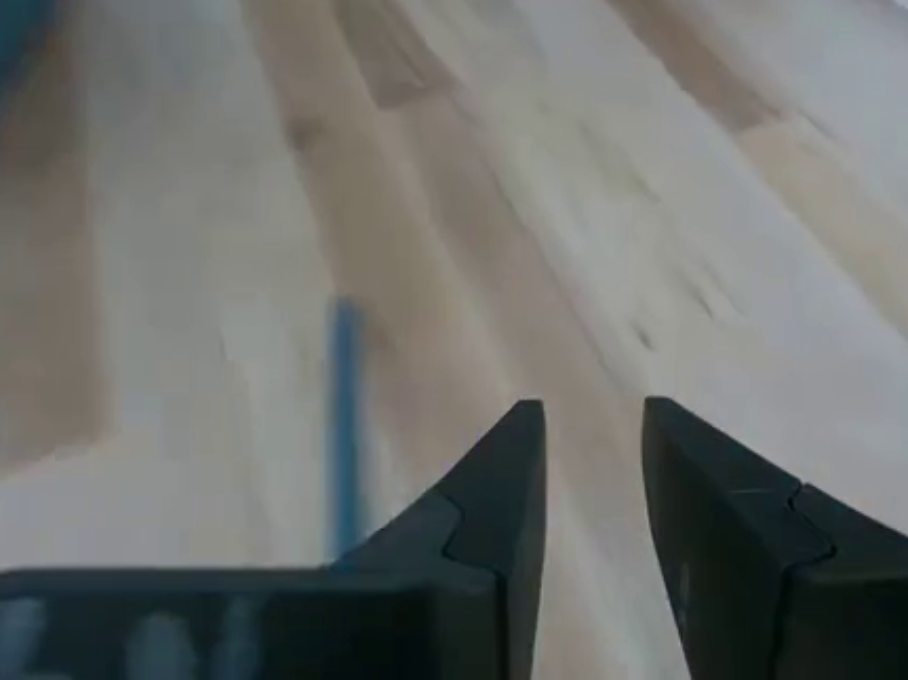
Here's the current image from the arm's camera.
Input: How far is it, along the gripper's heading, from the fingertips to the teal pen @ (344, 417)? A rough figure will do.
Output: Roughly 0.11m.
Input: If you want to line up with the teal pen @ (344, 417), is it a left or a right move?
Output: Left for the teal pen @ (344, 417).
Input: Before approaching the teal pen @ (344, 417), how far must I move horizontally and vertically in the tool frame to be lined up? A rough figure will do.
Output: Shift 0.08m left and 0.07m down.
